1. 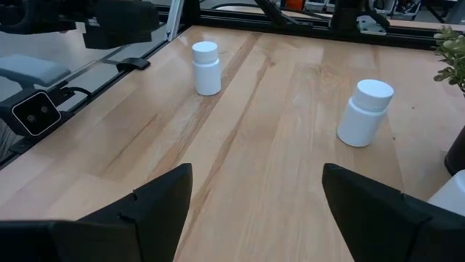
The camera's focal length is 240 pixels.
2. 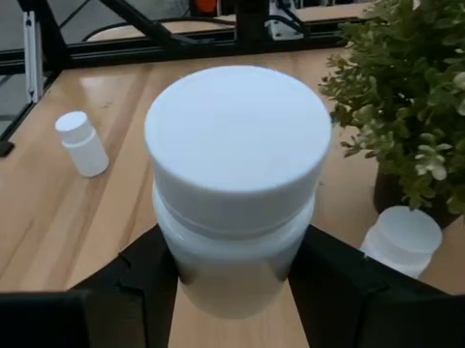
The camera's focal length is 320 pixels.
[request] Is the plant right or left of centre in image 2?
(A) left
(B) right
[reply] (B)
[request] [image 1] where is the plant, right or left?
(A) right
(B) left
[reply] (A)
